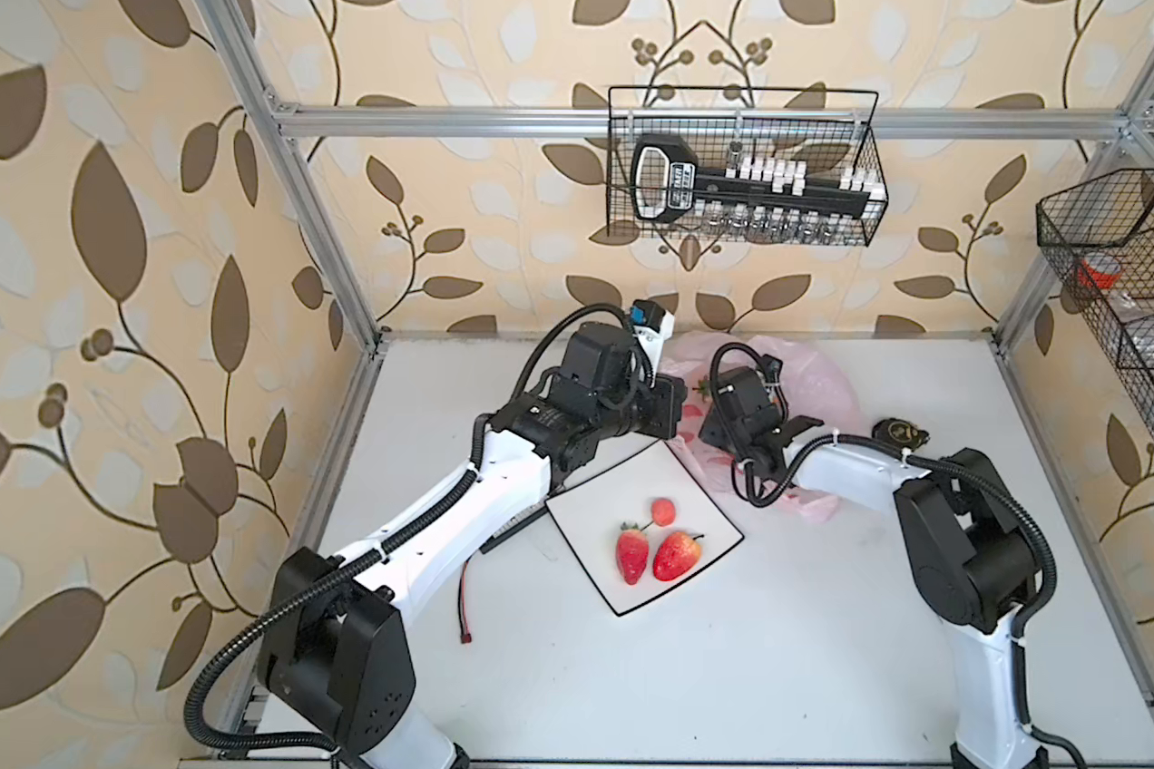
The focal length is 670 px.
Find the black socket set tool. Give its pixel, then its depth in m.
(668, 178), 0.856 m
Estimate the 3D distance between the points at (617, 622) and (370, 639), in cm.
50.1
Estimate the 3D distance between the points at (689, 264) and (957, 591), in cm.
74.6
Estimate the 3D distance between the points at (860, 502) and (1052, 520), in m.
0.532
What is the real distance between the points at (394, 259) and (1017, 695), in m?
1.072
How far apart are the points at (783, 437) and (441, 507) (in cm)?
39.8
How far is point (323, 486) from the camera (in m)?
1.092
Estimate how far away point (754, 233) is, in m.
0.912
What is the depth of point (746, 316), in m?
1.237
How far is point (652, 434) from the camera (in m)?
0.735
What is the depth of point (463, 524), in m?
0.503
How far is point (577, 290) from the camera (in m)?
1.191
